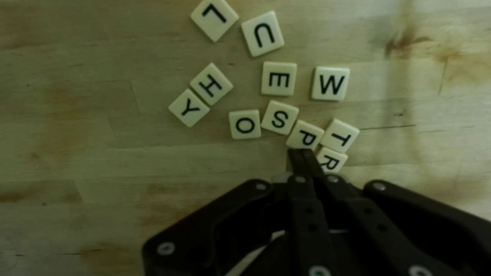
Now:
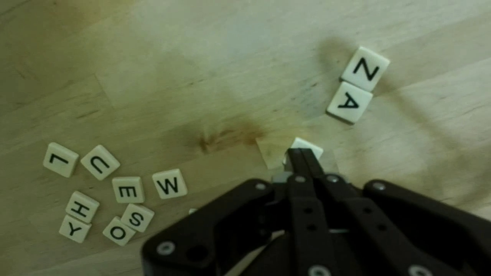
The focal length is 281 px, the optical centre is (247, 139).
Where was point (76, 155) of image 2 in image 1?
[236, 15]
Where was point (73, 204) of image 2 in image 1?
[204, 77]
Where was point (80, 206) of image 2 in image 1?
[212, 82]
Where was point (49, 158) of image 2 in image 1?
[203, 9]
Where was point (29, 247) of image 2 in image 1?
[116, 119]
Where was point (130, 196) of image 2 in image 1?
[281, 85]
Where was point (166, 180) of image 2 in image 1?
[331, 77]
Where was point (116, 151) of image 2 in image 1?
[286, 26]
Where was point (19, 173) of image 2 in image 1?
[148, 20]
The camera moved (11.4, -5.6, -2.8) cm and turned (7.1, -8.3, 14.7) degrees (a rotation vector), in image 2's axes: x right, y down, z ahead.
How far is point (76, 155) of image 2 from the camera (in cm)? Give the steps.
In image 1: (236, 15)
Lens distortion: small
Without the rotation = (236, 15) rotated by (-7.1, 8.3, -14.7) degrees = (251, 56)
Parallax in x = 251 - 76 = 175 px
Pixels from centre = 251 - 247 = 4 px
Depth = (focal length * move right - pixels from centre * move ahead) / parallax = (281 * 11.4 - 4 * (-2.8)) / 175 = (3203.4 - (-11.2)) / 175 = 3214.6 / 175 = 18.4 cm
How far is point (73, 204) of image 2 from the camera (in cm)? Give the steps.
In image 1: (204, 77)
Lens distortion: small
Without the rotation = (204, 77) rotated by (-7.1, 8.3, -14.7) degrees = (236, 120)
Parallax in x = 236 - 73 = 163 px
Pixels from centre = 236 - 247 = -11 px
Depth = (focal length * move right - pixels from centre * move ahead) / parallax = (281 * 11.4 - (-11) * (-2.8)) / 163 = (3203.4 - 30.8) / 163 = 3172.6 / 163 = 19.5 cm
